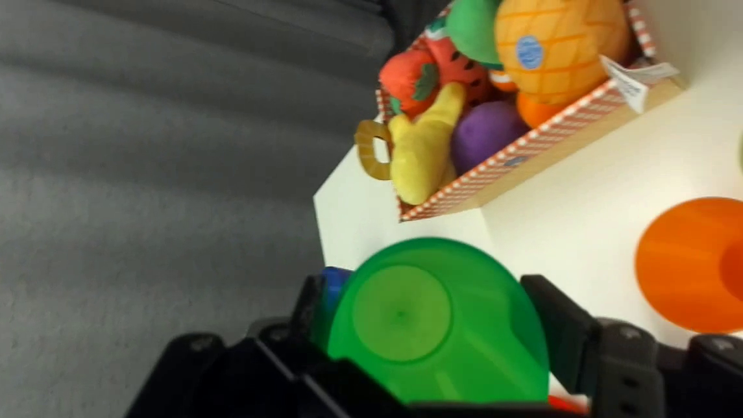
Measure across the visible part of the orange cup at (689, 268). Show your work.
True size ≈ 7.7 cm
Edge pixels: (689, 201), (689, 329)
Size in the image = 329 - 201 = 128 px
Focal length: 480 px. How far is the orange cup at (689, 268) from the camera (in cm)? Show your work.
Depth = focal length * true size / size in the image = 480 * 7.7 / 128 = 28.9 cm
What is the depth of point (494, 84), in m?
0.481
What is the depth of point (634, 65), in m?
0.288
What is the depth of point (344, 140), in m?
1.571
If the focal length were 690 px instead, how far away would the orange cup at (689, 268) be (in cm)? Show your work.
Depth = focal length * true size / size in the image = 690 * 7.7 / 128 = 41.5 cm
